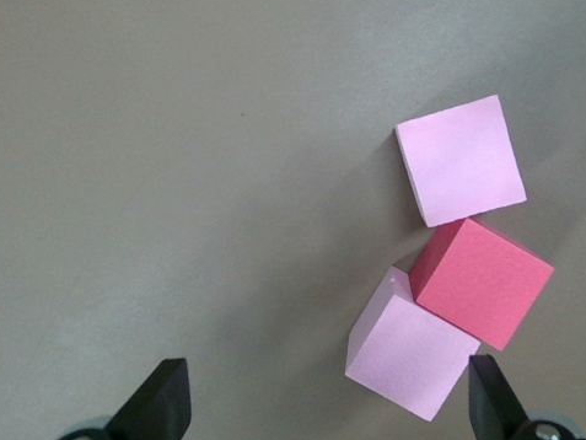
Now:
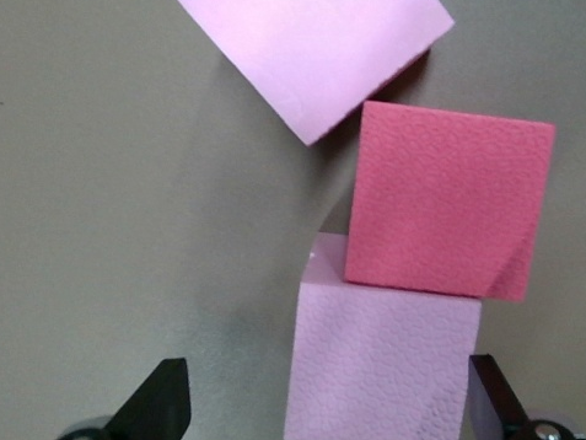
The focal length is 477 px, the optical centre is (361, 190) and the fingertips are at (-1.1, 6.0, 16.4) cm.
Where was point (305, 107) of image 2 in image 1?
[437, 208]
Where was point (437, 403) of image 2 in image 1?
[435, 386]
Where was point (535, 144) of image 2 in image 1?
[540, 273]
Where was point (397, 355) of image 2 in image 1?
[426, 352]
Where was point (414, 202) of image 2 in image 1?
[468, 277]
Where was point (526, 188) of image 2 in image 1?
[527, 293]
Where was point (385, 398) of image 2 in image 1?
[409, 373]
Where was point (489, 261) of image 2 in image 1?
[493, 322]
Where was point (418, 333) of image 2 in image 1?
[441, 345]
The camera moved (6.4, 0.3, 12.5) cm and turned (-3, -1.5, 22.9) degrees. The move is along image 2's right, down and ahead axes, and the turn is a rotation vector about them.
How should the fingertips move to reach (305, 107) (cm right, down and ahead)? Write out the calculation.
Same point in image 1: (437, 208)
Lens distortion: small
With the camera's turn undone = (437, 208) rotated by (3, 1.5, -22.9) degrees = (446, 150)
Disparity in x = 446 - 305 = 141 px
Pixels from centre = 446 - 361 = 85 px
Depth = (focal length * move right - pixels from centre * move ahead) / disparity = (477 * 6.4 - 85 * 12.5) / 141 = (3052.8 - 1062.5) / 141 = 1990.3 / 141 = 14.1 cm
Right of the camera = (x - centre x) * depth / focal length = (305 - 361) * 14.1 / 477 = -1.7 cm
Down from the camera = (y - centre y) * depth / focal length = (107 - 190) * 14.1 / 477 = -2.5 cm
Offset = (right, down, depth) - fingertips = (-1.7, -2.5, 14.1) - (-1.1, 6.0, 16.4) = (-0.6, -8.5, -2.3) cm
Between the fingers? no
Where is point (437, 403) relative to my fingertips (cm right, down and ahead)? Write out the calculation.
Same point in image 1: (435, 386)
Lens distortion: small
With the camera's turn undone = (435, 386) rotated by (3, 1.5, -22.9) degrees = (511, 313)
Disparity in y = 313 - 403 = -90 px
Pixels from centre = 313 - 190 = 123 px
Depth = (focal length * move down - pixels from centre * move ahead) / disparity = (477 * 0.3 - 123 * 12.5) / (-90) = (143.1 - 1537.5) / (-90) = -1394.4 / (-90) = 15.5 cm
Right of the camera = (x - centre x) * depth / focal length = (437 - 361) * 15.5 / 477 = 2.5 cm
Down from the camera = (y - centre y) * depth / focal length = (403 - 190) * 15.5 / 477 = 6.9 cm
Offset = (right, down, depth) - fingertips = (2.5, 6.9, 15.5) - (-1.1, 6.0, 16.4) = (3.6, 0.9, -0.9) cm
Between the fingers? maybe
